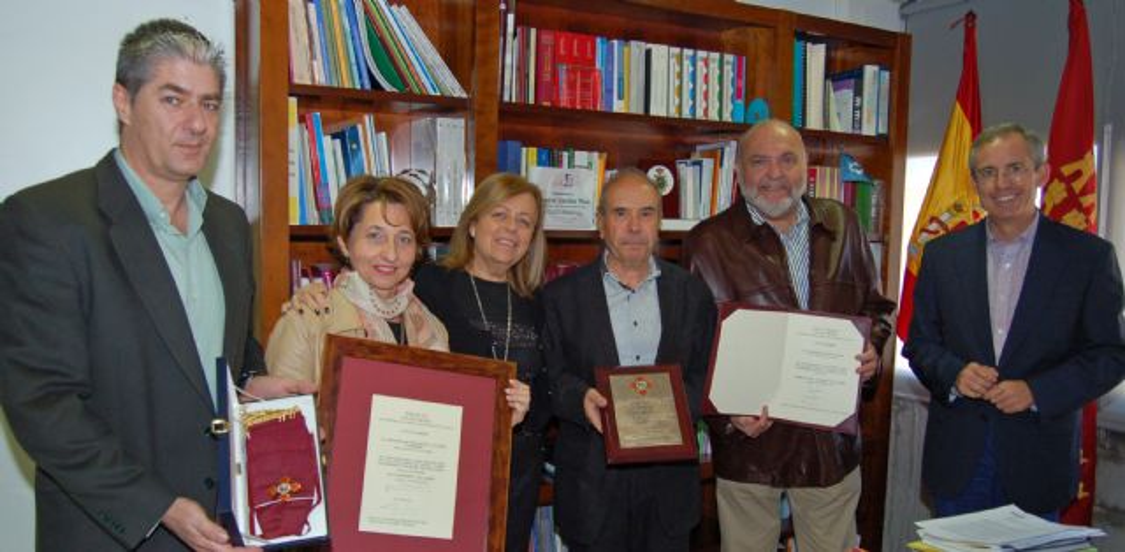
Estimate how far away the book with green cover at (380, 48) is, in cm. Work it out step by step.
Endpoints: (365, 5), (405, 89)
Real size ≈ 34.3 cm
Apparent size = √((405 - 365)² + (89 - 5)²) = 93 px
Focal length ≈ 830 px
Distance = focal length × real size / apparent size = 830 × 34.3 / 93 = 306.1 cm
